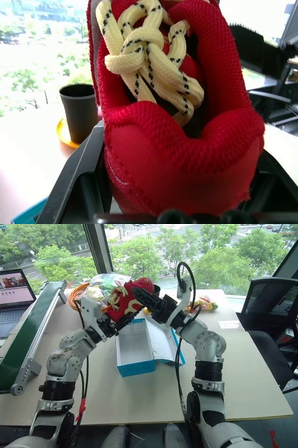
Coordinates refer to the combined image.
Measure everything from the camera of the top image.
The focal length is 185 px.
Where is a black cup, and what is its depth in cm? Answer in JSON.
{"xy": [78, 109], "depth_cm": 36.3}
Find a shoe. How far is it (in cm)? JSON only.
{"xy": [176, 139], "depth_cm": 5.3}
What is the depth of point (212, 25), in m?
0.062
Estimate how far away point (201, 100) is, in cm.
6.5
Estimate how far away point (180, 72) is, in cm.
6.1
